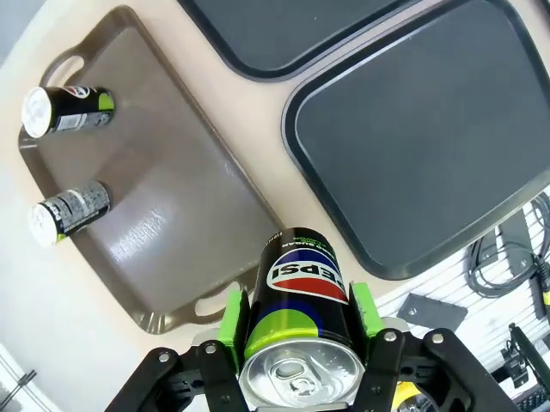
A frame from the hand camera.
- depth separation pixel (420, 373) to pixel (149, 54): 0.227m.
- nearer of pixel (446, 136) and pixel (261, 318): Pixel (261, 318).
- pixel (480, 213) z distance from camera: 0.334m.
- range to pixel (152, 69): 0.327m.
- pixel (172, 100) observed depth: 0.337m.
